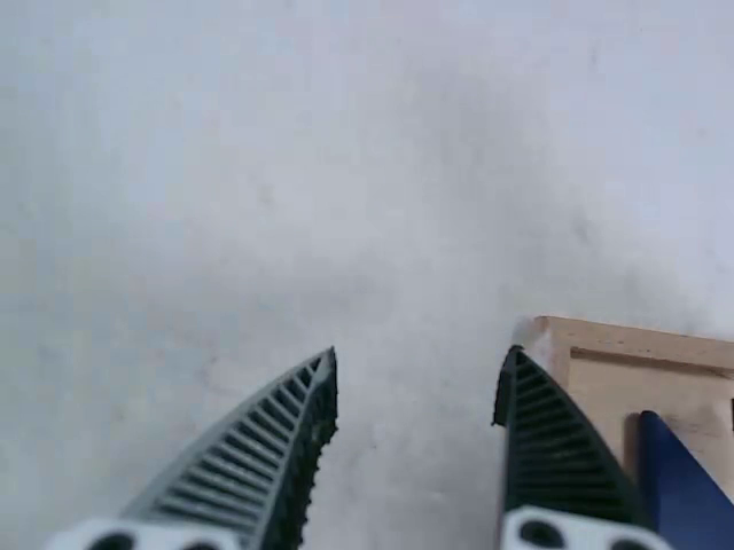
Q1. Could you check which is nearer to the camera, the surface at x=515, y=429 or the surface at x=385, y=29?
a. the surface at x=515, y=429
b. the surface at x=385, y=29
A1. a

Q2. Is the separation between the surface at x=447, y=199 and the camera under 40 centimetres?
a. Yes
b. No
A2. a

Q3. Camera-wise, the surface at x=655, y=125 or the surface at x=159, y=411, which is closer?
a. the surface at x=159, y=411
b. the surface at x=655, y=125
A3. a

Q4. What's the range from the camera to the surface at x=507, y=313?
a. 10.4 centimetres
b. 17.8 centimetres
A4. b

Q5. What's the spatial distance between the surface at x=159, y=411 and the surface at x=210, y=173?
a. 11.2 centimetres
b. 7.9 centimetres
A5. b

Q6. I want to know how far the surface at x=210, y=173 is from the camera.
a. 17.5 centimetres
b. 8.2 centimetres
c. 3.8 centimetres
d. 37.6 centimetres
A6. a

